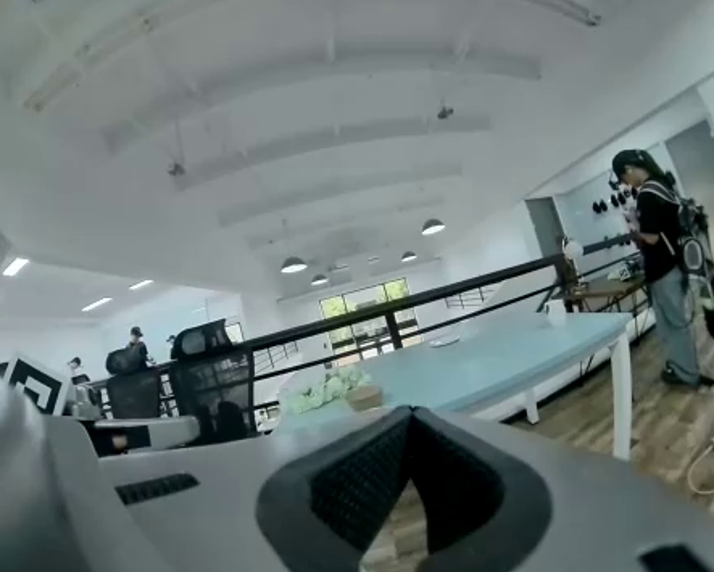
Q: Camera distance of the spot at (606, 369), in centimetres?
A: Depth: 118.9 cm.
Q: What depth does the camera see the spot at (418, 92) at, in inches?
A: About 110.8 in from the camera.
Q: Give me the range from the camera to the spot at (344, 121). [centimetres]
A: Roughly 328.0 cm from the viewpoint.
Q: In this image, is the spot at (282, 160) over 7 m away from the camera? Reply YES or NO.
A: NO
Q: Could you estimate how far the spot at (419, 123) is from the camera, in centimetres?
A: Roughly 346.2 cm.
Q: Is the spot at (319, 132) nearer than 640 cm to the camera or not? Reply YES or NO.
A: YES
